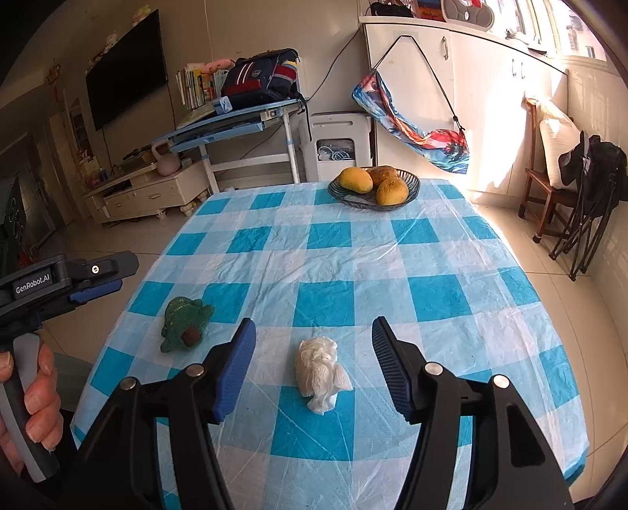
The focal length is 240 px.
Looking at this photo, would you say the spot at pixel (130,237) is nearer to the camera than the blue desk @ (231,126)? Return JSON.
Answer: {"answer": false}
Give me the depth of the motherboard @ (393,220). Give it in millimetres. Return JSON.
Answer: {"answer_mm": null}
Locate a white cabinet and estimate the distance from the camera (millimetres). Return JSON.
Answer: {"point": [448, 87], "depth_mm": 758}
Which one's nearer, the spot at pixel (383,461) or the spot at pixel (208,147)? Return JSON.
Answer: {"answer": "spot at pixel (383,461)"}
